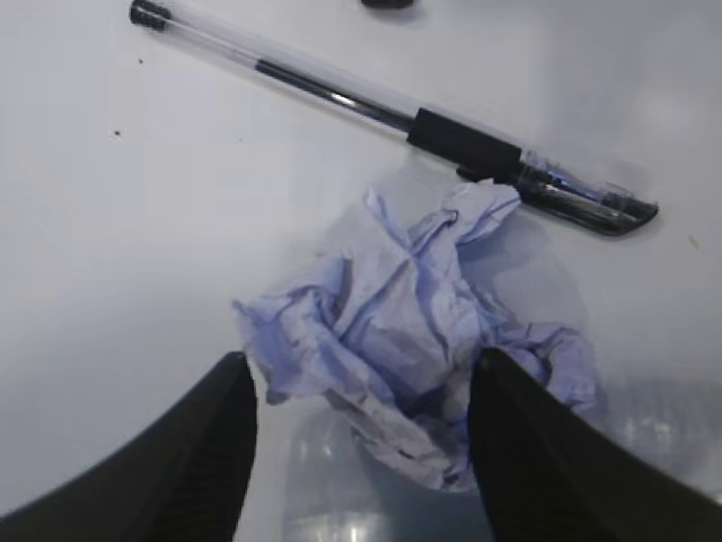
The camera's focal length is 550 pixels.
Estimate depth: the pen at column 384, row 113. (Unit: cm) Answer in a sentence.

It's roughly 15.6 centimeters from the lens.

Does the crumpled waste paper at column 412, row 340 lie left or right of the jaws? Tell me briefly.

Right, I think.

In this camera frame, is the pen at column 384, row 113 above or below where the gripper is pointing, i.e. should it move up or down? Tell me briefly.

Up, in the camera frame.

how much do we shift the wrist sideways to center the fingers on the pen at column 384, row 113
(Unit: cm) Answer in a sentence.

That's 0.9 centimeters to the right.

